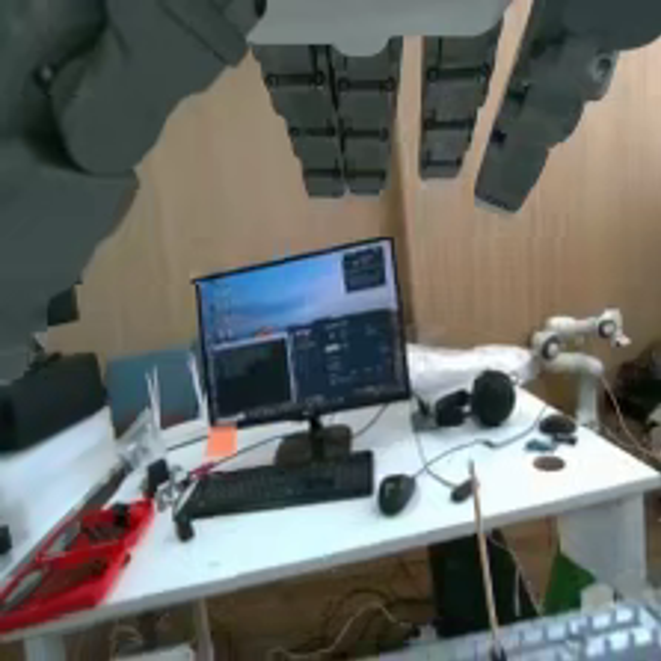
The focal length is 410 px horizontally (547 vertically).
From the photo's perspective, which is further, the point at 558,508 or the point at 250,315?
the point at 250,315

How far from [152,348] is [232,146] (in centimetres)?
106.9

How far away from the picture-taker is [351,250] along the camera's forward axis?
1.047 meters

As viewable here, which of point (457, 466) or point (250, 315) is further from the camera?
point (250, 315)

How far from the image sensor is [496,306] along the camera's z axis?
2.527 m

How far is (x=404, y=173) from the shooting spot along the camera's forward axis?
7.936 ft

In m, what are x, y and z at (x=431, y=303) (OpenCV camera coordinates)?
(0.615, -0.123, 2.471)

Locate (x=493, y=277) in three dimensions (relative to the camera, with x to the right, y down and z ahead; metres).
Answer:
(1.016, -0.251, 2.512)

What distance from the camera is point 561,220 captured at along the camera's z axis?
2.542 meters

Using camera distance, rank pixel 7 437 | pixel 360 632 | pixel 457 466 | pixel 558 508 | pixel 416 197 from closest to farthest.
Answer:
1. pixel 558 508
2. pixel 457 466
3. pixel 7 437
4. pixel 360 632
5. pixel 416 197

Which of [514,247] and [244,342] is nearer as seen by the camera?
[244,342]

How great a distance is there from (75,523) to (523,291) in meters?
2.477

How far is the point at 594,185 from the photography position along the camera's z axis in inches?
100.02

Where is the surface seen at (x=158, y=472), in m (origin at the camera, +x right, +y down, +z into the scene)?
(-0.446, 0.279, 1.056)

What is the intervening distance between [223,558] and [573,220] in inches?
104.22

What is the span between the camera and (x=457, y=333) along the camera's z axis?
8.216ft

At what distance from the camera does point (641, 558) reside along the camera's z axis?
0.723m

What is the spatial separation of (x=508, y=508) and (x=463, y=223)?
1959 mm

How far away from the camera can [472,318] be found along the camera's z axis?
2511mm

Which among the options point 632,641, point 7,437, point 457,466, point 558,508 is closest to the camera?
point 632,641

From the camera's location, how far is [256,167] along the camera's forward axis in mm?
2502

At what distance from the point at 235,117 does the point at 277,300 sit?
5.693 ft

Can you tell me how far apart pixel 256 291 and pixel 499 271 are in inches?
75.24
